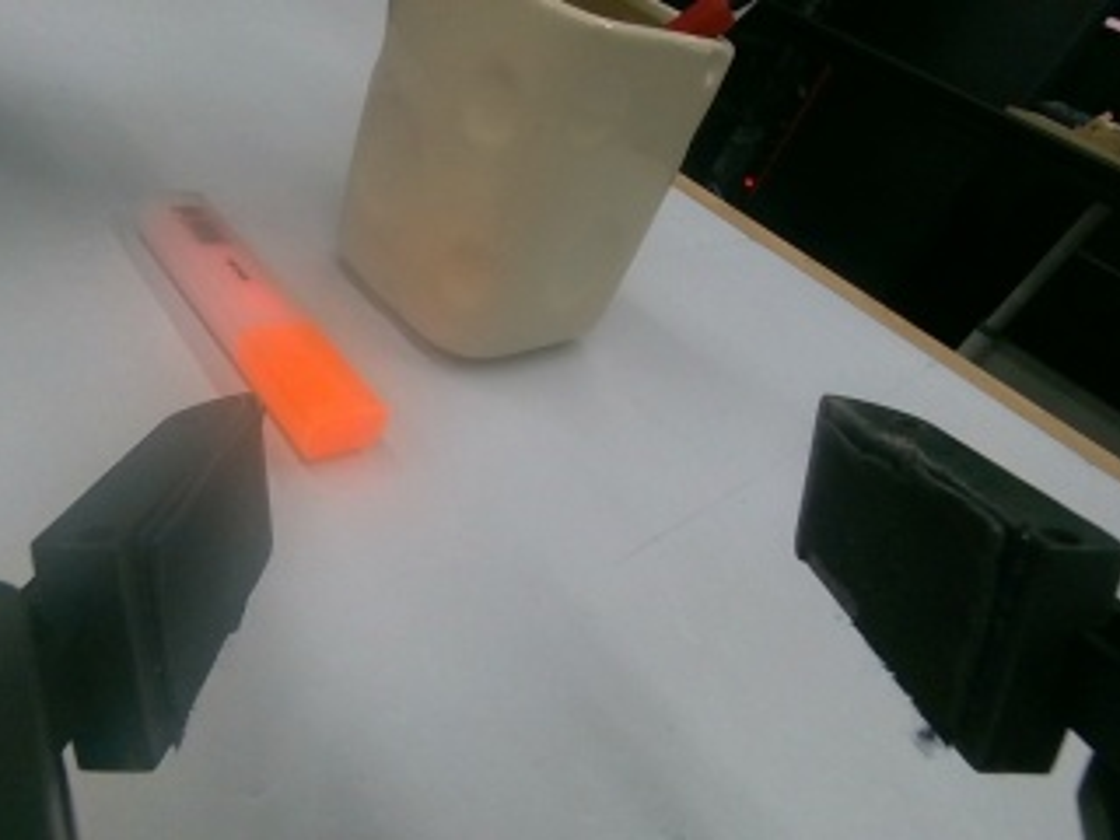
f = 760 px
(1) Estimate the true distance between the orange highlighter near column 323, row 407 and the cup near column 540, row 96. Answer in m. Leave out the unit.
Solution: 0.094
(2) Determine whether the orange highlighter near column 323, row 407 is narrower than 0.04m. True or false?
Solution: true
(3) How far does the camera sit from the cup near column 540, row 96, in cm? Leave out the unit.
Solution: 18.8
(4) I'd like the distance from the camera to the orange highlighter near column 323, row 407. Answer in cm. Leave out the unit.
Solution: 18.7
